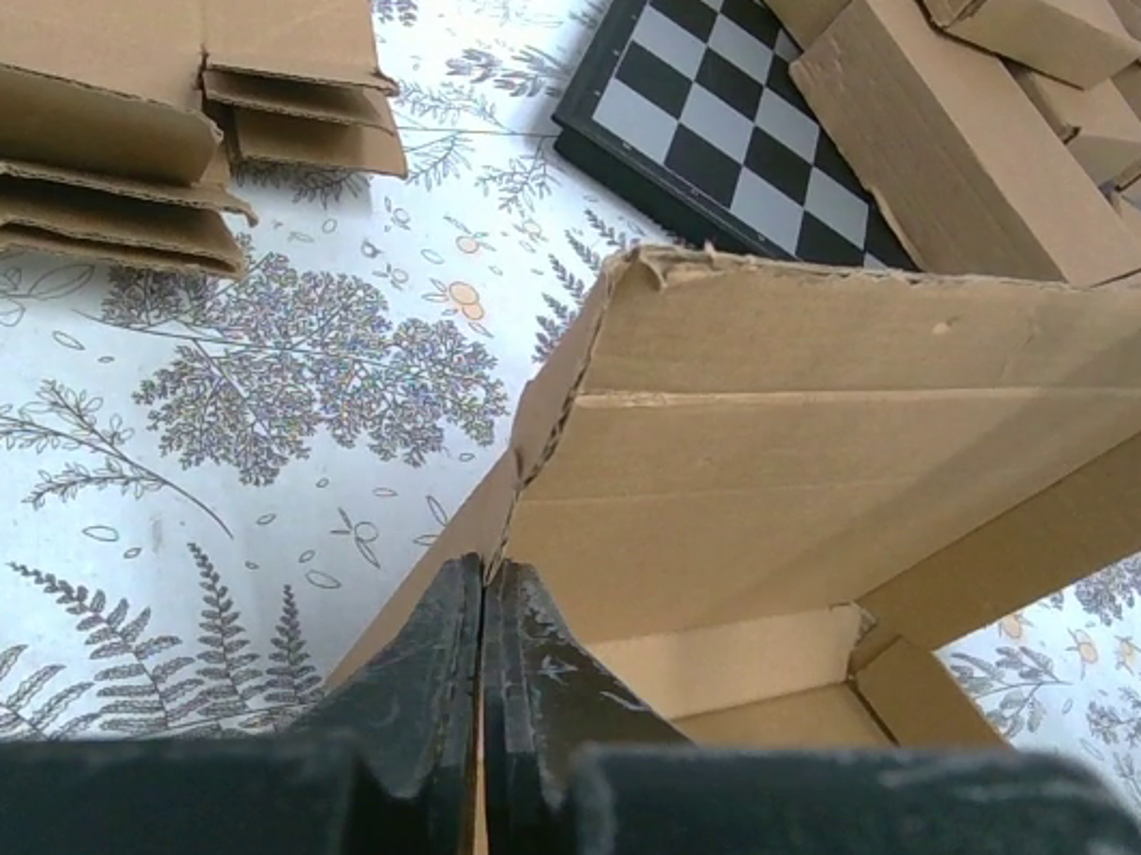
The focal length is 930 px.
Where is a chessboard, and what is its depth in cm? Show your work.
Pixel: (688, 129)
Endpoints: (601, 24), (879, 214)
Size in pixels = √((879 - 601)² + (214 - 24)²) = 337 px
True size ≈ 16.3 cm
Distance = focal length × true size / size in pixels = 930 × 16.3 / 337 = 45.0 cm
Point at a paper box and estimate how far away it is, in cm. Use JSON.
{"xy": [1094, 123], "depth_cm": 49.7}
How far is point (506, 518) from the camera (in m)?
0.140
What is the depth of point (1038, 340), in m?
0.166
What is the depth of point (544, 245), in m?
0.366
